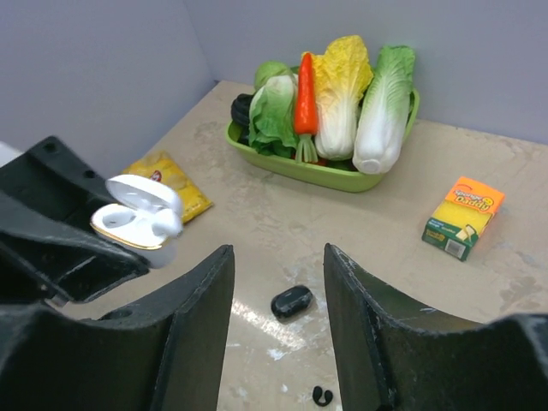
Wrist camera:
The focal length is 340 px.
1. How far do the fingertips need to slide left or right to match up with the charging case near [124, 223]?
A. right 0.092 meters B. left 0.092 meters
B
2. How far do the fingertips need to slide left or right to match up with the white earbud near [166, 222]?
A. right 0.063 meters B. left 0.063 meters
B
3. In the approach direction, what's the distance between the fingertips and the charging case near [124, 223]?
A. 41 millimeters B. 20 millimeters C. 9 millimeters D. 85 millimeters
A
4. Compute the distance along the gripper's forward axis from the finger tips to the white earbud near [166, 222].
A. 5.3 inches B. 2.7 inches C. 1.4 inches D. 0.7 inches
C
